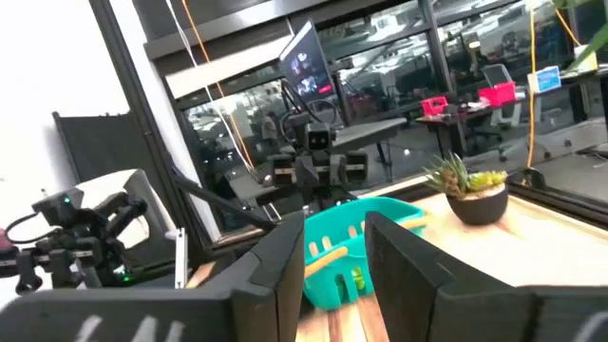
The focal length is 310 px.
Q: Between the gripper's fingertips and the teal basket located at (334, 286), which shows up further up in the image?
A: the gripper's fingertips
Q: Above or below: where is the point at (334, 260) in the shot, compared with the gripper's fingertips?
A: below
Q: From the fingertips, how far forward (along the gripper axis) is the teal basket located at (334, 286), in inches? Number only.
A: 9.6
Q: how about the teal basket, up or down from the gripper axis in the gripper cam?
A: down
